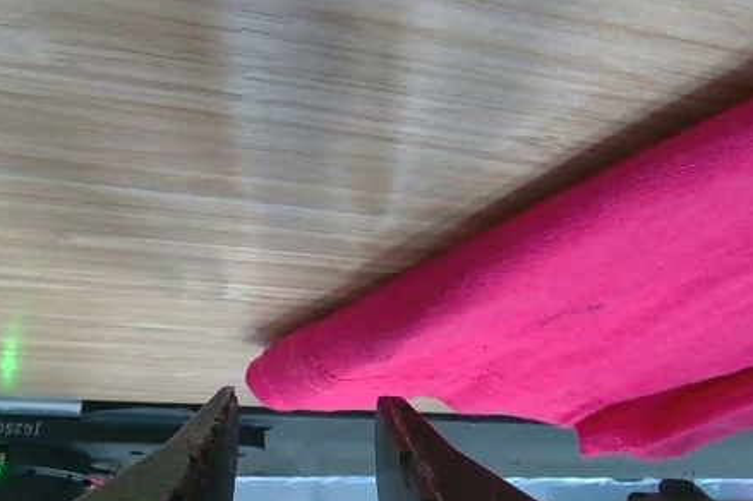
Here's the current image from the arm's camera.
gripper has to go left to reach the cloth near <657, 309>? No
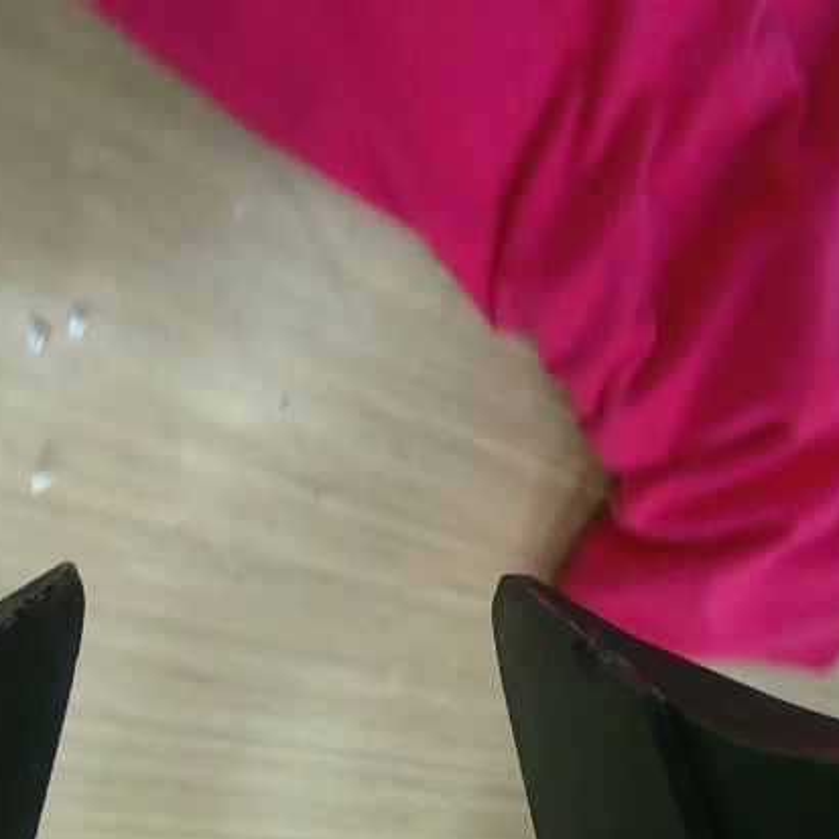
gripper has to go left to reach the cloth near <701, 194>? No
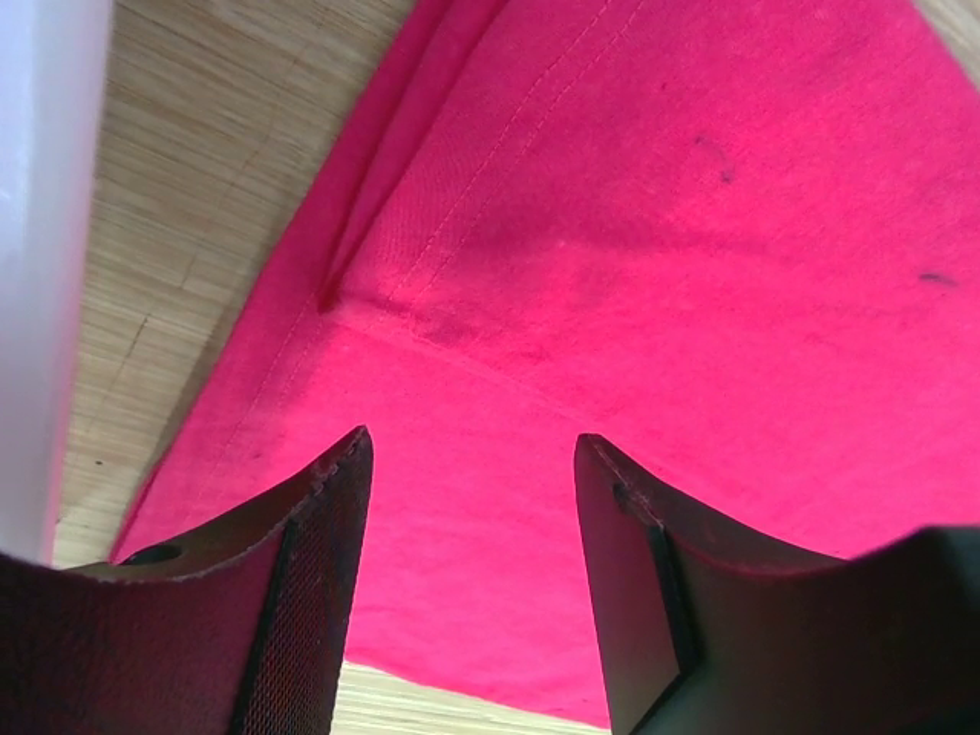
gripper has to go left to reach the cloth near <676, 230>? No
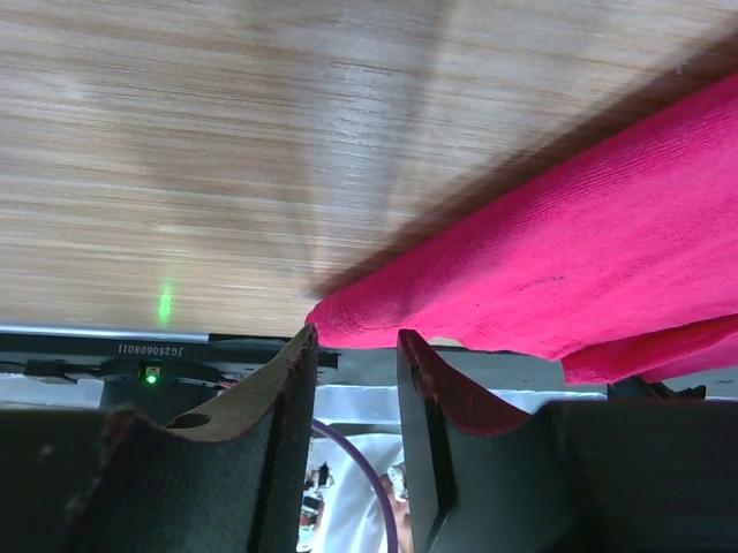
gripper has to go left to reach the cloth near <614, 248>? No
